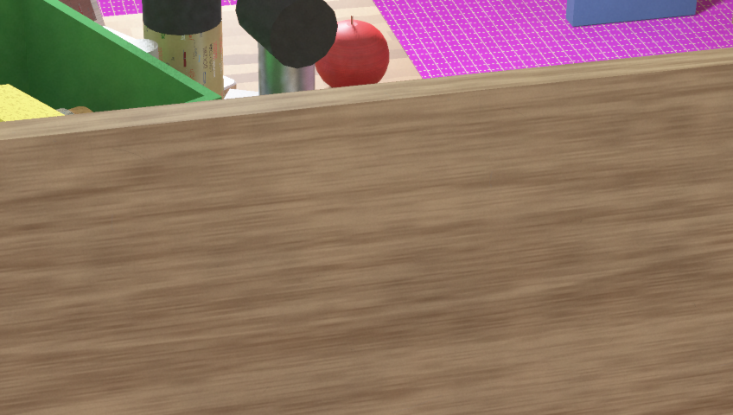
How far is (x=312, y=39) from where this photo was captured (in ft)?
5.310

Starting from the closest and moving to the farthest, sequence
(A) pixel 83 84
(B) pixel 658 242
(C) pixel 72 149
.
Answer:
(C) pixel 72 149, (B) pixel 658 242, (A) pixel 83 84

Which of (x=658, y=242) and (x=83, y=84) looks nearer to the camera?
(x=658, y=242)

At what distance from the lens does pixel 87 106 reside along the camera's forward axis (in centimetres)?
160.2

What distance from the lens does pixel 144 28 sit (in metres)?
1.735

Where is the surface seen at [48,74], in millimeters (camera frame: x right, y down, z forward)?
(-288, -120, 1640)

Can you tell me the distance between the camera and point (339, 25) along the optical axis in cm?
192.3

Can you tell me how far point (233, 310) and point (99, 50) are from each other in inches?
24.05

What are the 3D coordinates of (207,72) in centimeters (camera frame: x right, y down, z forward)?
(-15.3, -13.0, 174.5)

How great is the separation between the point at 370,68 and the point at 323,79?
0.181 feet

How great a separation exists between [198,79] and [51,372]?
788 millimetres

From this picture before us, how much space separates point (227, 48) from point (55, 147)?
1133 mm

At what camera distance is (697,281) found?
106.5 cm

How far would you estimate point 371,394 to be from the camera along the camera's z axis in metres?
1.046

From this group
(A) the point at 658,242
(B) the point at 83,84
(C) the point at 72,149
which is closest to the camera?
(C) the point at 72,149

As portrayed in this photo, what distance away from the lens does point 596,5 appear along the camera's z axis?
12.160ft

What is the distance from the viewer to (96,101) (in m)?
1.586

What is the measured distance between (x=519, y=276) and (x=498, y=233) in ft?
0.111

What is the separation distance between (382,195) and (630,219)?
0.495 ft

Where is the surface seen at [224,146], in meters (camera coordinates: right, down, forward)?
(-0.074, -0.032, 0.941)

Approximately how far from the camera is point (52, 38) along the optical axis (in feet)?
5.288

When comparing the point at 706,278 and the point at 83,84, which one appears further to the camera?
the point at 83,84

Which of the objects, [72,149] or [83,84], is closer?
[72,149]
